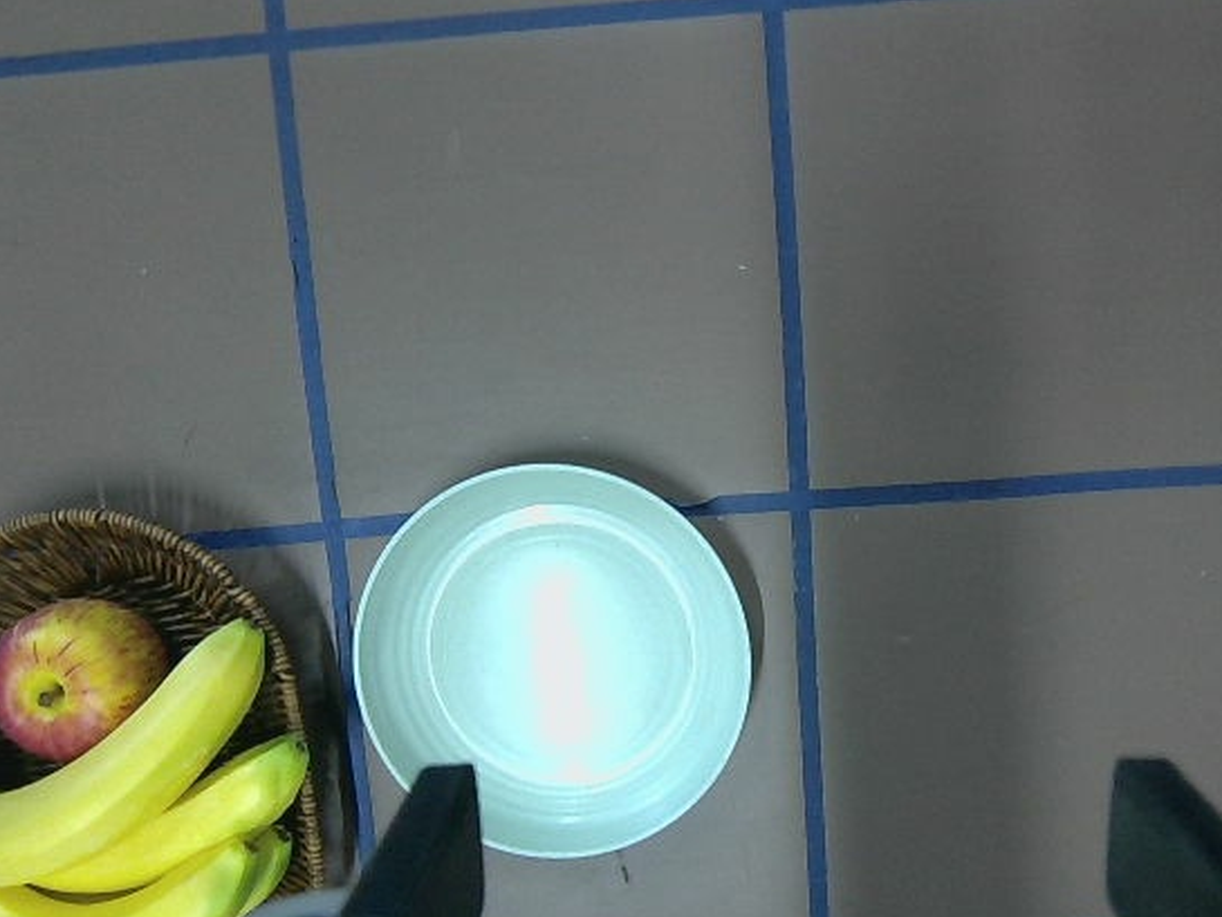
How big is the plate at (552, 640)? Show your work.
Real size ≈ 19.4 cm
Opposite edges: (355, 660), (750, 660)
Size in the image = 750 - 355 = 395 px
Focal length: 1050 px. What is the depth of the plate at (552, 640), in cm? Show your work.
Depth = focal length * real size / size in the image = 1050 * 19.4 / 395 = 51.6 cm
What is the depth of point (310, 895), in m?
0.528
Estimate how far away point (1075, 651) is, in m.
0.524
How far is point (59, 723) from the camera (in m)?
0.477
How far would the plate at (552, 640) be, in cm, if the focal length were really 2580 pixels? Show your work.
Depth = focal length * real size / size in the image = 2580 * 19.4 / 395 = 126.7 cm
